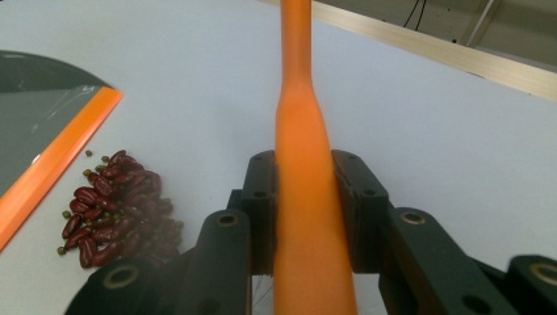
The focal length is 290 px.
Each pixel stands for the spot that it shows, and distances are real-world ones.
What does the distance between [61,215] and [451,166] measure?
25.2cm

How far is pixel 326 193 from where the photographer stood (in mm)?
88

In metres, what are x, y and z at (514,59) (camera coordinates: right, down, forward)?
(0.931, -0.383, 1.116)

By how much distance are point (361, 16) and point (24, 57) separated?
402 mm

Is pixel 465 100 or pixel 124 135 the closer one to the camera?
pixel 124 135

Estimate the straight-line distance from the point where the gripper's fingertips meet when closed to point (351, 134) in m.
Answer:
0.117

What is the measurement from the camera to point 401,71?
275mm

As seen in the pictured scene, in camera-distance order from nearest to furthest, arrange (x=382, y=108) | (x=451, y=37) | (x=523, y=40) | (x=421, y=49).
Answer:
(x=382, y=108) < (x=421, y=49) < (x=523, y=40) < (x=451, y=37)

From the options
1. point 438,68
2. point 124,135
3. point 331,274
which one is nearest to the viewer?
point 331,274

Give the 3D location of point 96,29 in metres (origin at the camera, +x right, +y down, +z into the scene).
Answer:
(-0.211, -0.148, 0.329)

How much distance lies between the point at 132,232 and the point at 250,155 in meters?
0.087

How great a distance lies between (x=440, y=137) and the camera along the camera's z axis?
216 millimetres

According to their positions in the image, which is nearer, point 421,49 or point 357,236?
point 357,236

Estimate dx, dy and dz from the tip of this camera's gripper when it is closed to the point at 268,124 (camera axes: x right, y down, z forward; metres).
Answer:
(-0.016, -0.032, 0.110)

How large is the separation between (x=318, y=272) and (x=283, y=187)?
0.028m

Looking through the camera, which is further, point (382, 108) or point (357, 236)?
point (382, 108)

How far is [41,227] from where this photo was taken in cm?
16.3

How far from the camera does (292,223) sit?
82 mm

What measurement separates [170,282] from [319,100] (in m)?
0.207

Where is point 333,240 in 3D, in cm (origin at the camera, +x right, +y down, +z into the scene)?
(1.5, 2.3, 7.9)

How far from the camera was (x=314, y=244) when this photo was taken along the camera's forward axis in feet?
0.254

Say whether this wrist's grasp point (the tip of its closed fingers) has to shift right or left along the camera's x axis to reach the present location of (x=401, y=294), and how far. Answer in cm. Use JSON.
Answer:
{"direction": "right", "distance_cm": 1.9}

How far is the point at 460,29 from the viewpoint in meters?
1.163

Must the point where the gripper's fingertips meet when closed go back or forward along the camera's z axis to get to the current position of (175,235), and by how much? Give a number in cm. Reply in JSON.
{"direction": "forward", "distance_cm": 4.6}

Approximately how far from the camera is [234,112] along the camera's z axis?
0.232 metres

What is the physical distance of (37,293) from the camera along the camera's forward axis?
0.457 ft

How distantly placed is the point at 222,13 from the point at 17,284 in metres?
0.334
